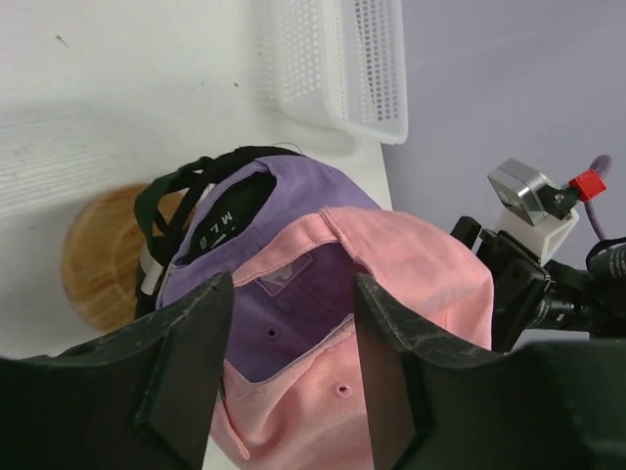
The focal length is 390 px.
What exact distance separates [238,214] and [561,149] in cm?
71.5

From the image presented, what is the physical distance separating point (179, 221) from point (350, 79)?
1.868 feet

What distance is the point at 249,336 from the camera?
0.628 feet

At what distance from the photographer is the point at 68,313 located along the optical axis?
0.333 metres

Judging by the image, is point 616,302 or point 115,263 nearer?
point 616,302

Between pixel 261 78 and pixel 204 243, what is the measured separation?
386 millimetres

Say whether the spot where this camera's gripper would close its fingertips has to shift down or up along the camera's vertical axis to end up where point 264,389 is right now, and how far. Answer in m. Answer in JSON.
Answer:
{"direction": "down", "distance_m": 0.048}

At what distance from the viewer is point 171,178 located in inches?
9.78

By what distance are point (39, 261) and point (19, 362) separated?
0.333 metres

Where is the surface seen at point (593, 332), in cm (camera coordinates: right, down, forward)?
(25.5, 8.3, 33.6)

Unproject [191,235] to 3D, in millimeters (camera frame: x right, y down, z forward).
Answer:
(-65, -2, 218)

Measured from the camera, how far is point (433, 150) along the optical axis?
0.823m

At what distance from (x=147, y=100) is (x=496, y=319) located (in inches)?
15.21

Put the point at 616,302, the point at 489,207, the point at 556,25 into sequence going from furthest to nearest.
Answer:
the point at 489,207
the point at 556,25
the point at 616,302

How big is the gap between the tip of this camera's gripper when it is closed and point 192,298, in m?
0.047

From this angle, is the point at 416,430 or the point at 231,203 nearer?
the point at 416,430

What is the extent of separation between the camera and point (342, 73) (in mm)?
703

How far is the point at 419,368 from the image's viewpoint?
64 millimetres

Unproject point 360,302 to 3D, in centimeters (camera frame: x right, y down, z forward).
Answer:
(1.8, 2.1, 12.9)

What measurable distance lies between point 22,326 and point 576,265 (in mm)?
875

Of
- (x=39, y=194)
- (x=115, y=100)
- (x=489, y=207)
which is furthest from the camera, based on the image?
(x=489, y=207)

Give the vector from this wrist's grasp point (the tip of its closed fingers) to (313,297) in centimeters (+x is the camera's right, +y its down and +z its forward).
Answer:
(0.9, 1.4, 5.2)

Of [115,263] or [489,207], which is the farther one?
[489,207]

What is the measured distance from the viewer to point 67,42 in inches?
13.26

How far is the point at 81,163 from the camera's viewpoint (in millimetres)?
344

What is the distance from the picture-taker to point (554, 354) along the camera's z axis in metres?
0.035

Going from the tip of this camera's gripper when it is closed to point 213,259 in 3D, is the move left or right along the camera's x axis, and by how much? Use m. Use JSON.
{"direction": "left", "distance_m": 0.043}
